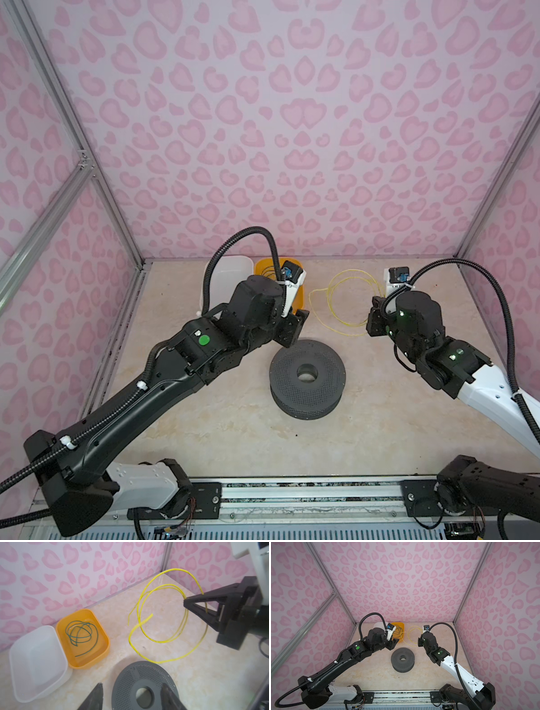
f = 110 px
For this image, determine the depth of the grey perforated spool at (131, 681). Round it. Around 0.33 m.
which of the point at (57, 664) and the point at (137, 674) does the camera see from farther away The point at (57, 664).
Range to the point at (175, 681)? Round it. Around 0.39 m.
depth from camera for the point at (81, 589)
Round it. Around 0.52 m.
